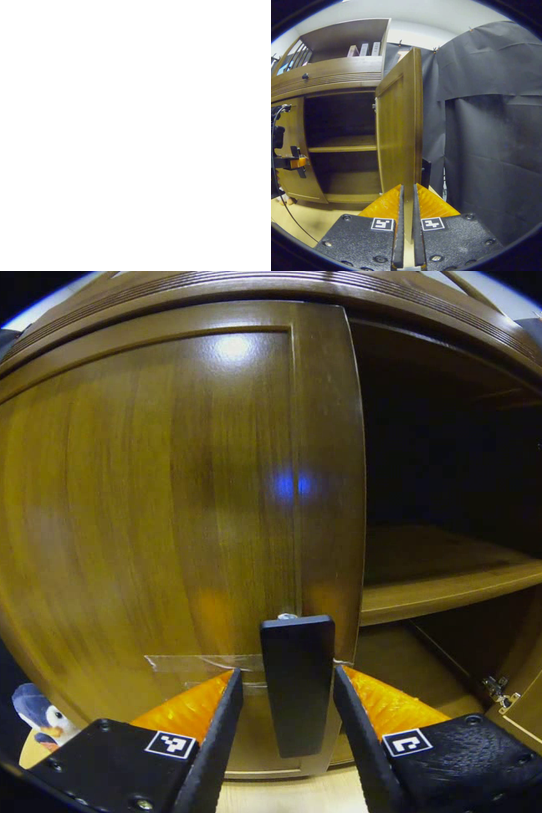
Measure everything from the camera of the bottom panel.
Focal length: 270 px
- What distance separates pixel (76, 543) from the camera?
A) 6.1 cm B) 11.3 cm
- B
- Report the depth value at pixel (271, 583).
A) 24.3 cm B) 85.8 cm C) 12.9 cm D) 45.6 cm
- C
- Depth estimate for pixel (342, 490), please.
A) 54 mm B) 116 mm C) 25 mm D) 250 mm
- B
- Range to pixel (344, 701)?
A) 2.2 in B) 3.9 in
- B
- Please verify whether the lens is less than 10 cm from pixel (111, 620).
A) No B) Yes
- A
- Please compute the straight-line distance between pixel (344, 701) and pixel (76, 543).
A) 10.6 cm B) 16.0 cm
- B
